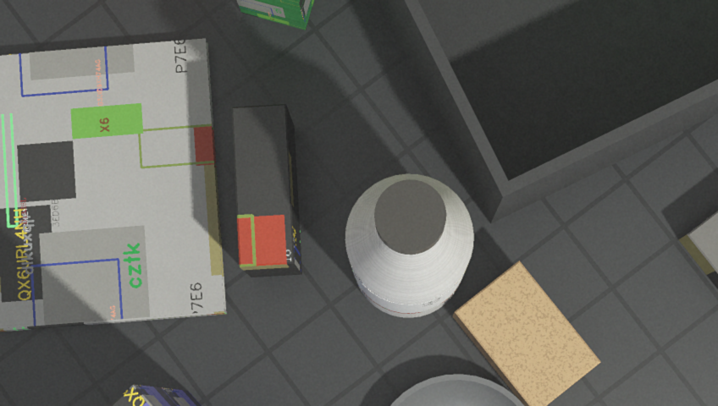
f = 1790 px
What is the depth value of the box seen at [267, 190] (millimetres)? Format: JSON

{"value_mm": 905}

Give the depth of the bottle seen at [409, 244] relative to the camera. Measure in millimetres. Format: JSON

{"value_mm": 740}

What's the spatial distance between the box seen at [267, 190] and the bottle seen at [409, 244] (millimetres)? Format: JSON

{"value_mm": 180}

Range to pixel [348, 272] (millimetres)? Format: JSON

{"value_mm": 971}

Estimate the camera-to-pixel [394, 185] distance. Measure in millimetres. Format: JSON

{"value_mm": 743}

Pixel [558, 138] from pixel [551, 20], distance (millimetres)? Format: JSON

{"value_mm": 65}

